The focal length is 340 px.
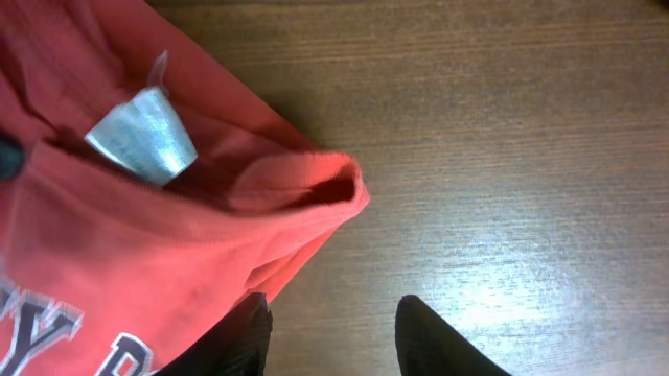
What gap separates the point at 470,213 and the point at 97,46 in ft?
0.704

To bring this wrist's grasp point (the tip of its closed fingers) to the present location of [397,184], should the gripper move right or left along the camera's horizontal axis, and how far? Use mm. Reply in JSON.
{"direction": "right", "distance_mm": 37}

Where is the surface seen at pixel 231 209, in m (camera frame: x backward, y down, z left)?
(-0.176, 0.012, 0.052)

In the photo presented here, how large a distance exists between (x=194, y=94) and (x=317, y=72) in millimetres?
64

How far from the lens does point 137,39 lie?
0.549 feet

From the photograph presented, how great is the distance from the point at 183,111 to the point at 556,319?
0.809 ft

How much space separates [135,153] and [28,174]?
2.48 inches

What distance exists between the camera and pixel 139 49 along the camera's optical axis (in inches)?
6.65

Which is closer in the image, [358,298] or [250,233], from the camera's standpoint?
[250,233]

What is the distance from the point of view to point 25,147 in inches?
6.93

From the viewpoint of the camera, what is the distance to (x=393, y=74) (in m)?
0.178

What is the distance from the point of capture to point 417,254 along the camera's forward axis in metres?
0.194

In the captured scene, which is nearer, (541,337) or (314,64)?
(314,64)

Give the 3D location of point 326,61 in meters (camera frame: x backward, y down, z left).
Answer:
(-0.175, -0.065, 0.002)

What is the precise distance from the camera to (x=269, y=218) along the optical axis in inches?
6.87

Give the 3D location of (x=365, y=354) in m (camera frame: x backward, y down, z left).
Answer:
(-0.204, 0.101, -0.020)

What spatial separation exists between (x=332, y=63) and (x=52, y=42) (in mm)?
139

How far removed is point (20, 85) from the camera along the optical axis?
17.0cm

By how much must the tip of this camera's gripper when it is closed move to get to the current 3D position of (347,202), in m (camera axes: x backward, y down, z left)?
(-0.081, -0.027, -0.009)

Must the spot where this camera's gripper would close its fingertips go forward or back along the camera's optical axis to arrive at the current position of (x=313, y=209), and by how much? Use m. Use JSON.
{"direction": "forward", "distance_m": 0.080}

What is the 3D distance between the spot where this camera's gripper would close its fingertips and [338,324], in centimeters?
11.5

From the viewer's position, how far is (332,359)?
20.4 centimetres

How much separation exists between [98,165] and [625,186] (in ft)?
0.951

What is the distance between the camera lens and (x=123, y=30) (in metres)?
0.166
